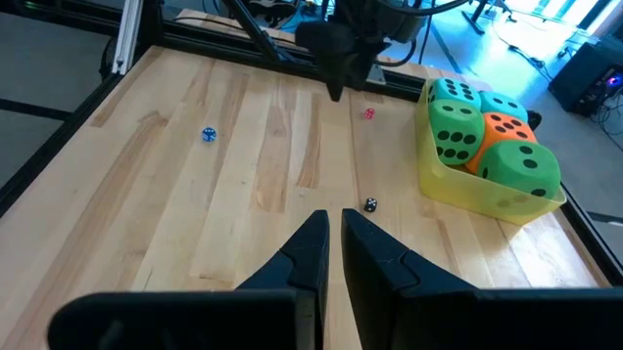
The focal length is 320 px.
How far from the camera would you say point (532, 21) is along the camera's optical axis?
424.8 centimetres

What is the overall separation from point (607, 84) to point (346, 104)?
3491 millimetres

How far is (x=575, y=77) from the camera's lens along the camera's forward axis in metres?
3.012

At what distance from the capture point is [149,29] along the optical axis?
551mm

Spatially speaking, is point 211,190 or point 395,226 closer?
point 211,190

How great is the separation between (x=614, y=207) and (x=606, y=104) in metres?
1.492

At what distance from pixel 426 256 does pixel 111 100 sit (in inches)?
18.87

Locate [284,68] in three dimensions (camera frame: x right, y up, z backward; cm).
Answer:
(-5.1, 20.1, -60.4)

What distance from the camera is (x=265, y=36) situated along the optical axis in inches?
22.45

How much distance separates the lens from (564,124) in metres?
2.871

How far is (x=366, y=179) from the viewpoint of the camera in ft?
1.514

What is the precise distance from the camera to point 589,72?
2.879m

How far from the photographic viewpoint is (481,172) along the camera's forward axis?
479 mm

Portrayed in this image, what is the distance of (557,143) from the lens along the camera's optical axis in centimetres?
260.3

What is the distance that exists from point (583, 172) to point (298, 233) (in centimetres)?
305.1

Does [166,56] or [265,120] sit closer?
[265,120]

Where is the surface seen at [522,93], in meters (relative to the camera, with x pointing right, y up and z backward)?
(2.092, 0.810, -3.145)

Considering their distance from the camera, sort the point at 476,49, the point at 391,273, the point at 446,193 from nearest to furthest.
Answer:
the point at 391,273
the point at 446,193
the point at 476,49

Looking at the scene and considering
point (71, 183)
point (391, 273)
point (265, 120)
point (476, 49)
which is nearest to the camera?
point (391, 273)

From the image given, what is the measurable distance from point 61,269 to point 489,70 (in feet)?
12.812

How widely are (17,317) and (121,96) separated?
1.026ft

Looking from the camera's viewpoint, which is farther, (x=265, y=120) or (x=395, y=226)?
(x=265, y=120)

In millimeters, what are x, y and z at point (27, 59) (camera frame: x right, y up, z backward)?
(-1572, 643, -1748)
